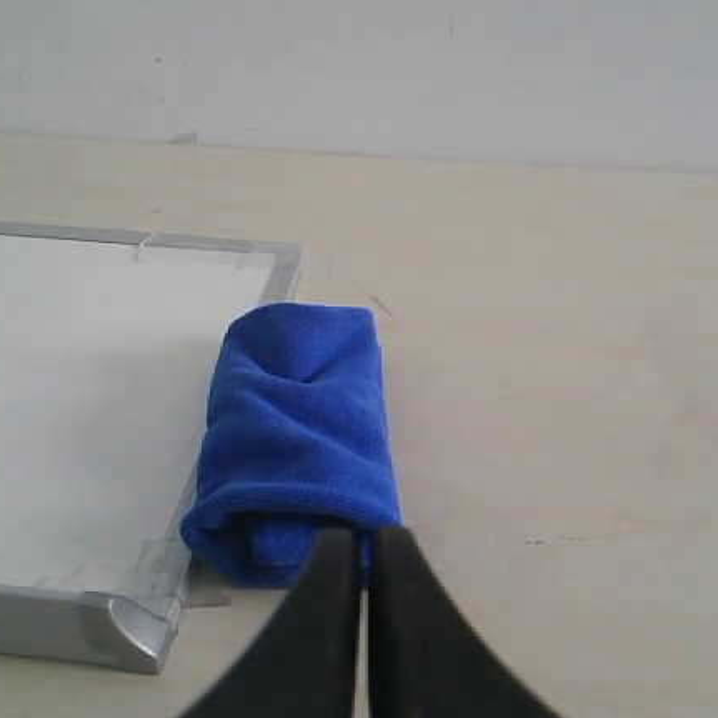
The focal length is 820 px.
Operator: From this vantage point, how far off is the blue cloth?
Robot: ~0.307m
